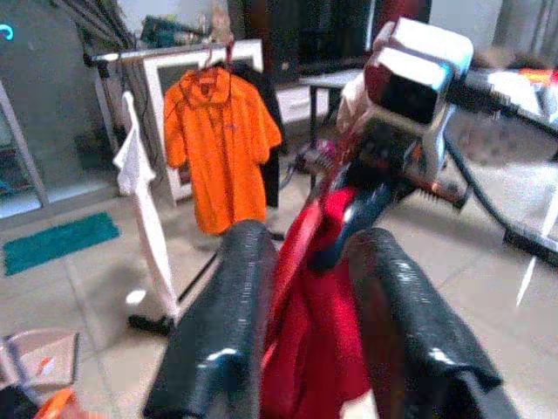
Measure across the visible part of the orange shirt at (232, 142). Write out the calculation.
True size ≈ 35.3 cm
Opposite edges: (188, 165), (274, 122)
Size in the image = √((274 − 188)² + (165 − 122)²) = 96 px
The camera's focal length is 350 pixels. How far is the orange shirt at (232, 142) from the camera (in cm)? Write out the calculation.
Distance = focal length × true size ÷ size in the image = 350 × 35.3 ÷ 96 = 128.7 cm
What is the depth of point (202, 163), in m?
1.33
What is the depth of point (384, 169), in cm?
20.6
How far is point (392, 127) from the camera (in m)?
0.20
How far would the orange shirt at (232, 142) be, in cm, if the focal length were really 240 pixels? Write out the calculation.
Distance = focal length × true size ÷ size in the image = 240 × 35.3 ÷ 96 = 88.2 cm
